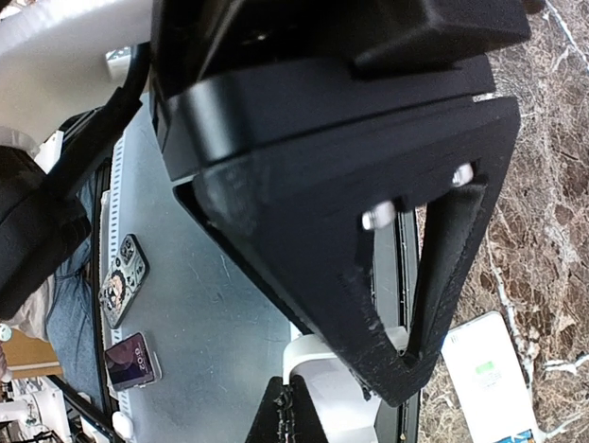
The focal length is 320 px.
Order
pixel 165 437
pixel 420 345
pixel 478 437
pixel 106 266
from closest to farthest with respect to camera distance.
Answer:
pixel 420 345 < pixel 478 437 < pixel 165 437 < pixel 106 266

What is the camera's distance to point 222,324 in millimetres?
354

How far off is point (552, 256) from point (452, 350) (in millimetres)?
110

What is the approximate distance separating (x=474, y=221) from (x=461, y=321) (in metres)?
0.21

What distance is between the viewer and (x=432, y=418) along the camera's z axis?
0.755ft

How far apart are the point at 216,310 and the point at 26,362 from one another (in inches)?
67.18

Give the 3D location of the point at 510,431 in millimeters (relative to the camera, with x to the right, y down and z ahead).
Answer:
(174, 167, 182)

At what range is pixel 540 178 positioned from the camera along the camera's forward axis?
0.687ft

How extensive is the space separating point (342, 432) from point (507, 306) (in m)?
0.18

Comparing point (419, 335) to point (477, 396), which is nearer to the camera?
point (419, 335)

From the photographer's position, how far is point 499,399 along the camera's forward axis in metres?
0.19

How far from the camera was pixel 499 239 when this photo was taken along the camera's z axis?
0.22 metres

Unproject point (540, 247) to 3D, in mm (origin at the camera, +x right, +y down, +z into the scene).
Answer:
(195, 20, 206)

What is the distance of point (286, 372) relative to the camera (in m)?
0.08

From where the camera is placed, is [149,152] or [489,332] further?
[149,152]

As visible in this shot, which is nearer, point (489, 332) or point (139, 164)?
point (489, 332)

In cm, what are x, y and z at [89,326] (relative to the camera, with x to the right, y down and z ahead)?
(-54.5, 27.8, 71.2)

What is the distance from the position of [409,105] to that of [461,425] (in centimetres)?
28.8

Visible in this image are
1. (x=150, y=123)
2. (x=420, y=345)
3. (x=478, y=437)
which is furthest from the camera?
(x=150, y=123)

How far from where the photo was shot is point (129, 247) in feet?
1.48

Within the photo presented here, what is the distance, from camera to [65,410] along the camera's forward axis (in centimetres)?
56.7

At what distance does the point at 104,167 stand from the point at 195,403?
1.505 feet

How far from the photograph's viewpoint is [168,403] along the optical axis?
39.5 cm
